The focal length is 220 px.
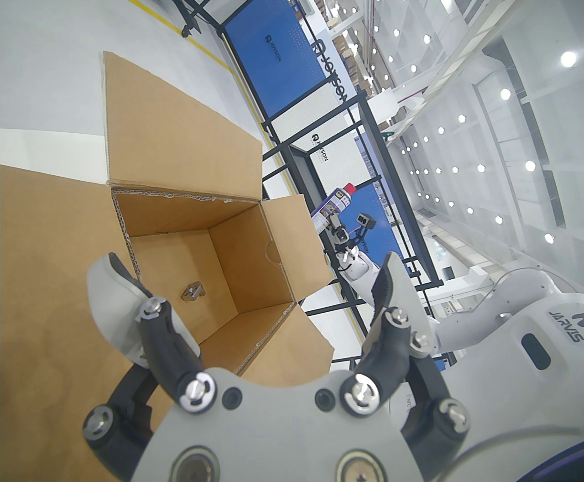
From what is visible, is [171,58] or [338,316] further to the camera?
[338,316]

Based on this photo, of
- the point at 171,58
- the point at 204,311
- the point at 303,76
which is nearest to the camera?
the point at 204,311

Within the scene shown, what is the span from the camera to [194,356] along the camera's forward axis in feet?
0.244

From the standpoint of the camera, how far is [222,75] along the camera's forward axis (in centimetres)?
249.1

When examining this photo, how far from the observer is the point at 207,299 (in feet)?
1.448

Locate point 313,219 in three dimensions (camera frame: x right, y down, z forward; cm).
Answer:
(10.6, -7.9, 67.7)

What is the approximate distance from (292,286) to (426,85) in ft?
17.770

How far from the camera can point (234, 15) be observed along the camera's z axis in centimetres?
275.9

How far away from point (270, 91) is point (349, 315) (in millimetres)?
3356

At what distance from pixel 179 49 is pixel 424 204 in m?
5.968

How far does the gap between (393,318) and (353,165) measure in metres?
2.933

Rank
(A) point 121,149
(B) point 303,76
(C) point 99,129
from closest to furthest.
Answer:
(A) point 121,149 < (C) point 99,129 < (B) point 303,76

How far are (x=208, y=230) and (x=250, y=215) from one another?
125mm

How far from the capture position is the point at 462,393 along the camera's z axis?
1.060 feet

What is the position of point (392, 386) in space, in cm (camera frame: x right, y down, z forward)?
(3.3, 4.2, 6.2)

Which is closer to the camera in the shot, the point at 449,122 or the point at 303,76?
the point at 303,76

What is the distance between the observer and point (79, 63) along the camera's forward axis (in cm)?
102.1

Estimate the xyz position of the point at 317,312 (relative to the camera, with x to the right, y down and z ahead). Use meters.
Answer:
(0.192, 0.342, 1.105)

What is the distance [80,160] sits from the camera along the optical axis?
0.324 meters

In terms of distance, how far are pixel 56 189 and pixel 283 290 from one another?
1.208 ft

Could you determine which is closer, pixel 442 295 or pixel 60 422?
pixel 60 422

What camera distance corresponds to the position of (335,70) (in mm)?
2692

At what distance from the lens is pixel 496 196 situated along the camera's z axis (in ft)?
13.635
